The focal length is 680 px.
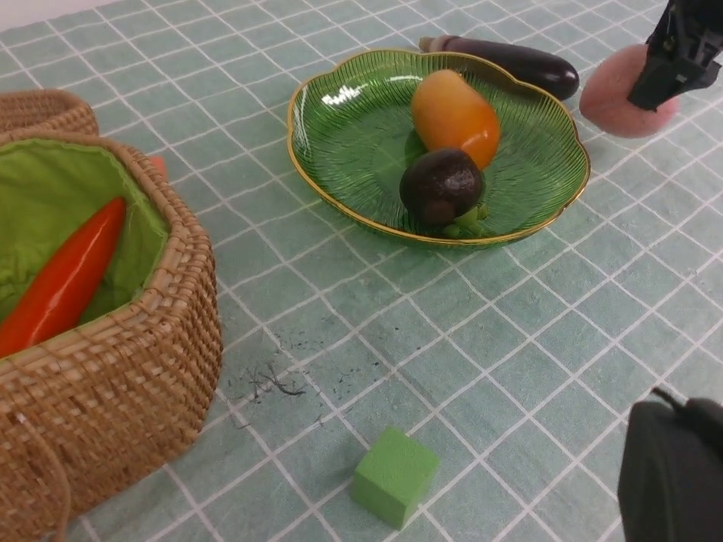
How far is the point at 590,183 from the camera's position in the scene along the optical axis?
56.5 centimetres

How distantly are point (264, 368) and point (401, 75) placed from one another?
313 mm

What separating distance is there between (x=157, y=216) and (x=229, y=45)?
14.31 inches

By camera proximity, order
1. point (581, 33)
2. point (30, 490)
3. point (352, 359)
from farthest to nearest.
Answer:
point (581, 33) > point (352, 359) > point (30, 490)

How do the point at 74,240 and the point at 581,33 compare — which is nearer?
the point at 74,240

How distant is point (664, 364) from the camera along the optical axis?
0.442 m

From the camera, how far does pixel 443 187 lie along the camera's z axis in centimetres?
47.2

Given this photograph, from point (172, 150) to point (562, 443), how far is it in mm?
363

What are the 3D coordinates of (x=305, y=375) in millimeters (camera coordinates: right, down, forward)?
(-34, 64, 417)

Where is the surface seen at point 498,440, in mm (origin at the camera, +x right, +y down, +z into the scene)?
(81, 101, 396)

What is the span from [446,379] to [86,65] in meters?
0.426

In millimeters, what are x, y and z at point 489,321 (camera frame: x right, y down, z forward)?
(87, 35, 455)

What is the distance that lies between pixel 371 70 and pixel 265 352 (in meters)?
0.292

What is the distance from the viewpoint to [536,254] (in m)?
0.502

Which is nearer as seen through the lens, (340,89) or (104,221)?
(104,221)

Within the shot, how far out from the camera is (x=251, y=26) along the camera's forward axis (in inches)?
26.84

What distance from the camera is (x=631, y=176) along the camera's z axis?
57.7cm

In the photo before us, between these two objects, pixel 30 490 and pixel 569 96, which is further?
pixel 569 96

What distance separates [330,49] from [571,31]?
275mm

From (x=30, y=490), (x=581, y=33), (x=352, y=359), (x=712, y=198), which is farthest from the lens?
(x=581, y=33)

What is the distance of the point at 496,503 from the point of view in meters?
0.371

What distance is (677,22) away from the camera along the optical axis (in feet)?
1.514

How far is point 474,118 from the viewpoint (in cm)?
52.0
